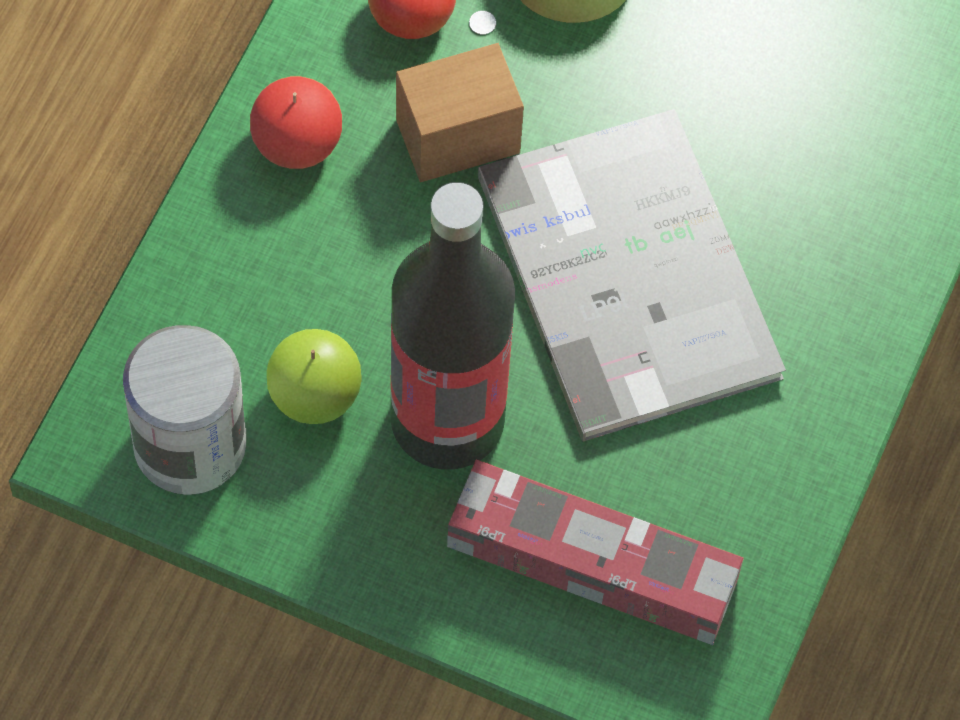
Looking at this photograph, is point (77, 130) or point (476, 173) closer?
point (476, 173)

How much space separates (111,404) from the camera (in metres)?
2.254

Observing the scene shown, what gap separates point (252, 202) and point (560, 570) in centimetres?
34.9

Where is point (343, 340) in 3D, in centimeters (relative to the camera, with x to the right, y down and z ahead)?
(-8.9, -1.3, 223.1)

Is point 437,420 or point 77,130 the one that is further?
point 77,130

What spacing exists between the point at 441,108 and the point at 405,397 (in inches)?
8.82

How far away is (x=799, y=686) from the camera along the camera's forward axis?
282.9 cm

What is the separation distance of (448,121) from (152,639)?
72.4 cm

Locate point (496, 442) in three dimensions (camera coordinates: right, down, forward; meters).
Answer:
(0.011, 0.054, 2.245)

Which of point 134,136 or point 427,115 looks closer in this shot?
point 427,115

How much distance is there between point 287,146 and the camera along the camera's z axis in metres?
2.290

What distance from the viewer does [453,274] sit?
6.663ft

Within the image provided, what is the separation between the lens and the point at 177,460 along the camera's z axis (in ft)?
7.130

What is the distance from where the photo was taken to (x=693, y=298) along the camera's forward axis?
2.283 metres

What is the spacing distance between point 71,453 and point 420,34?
0.383 metres

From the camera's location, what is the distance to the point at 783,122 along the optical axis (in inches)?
92.87

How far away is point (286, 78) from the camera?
2307 millimetres
